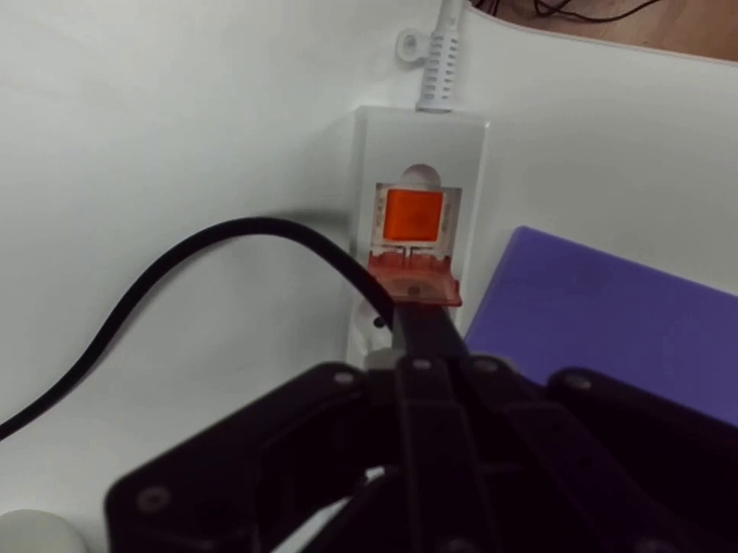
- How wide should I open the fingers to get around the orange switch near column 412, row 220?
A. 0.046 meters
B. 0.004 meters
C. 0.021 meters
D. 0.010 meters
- C
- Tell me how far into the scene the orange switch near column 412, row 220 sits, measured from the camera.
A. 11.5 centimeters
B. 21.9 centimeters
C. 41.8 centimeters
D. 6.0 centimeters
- B
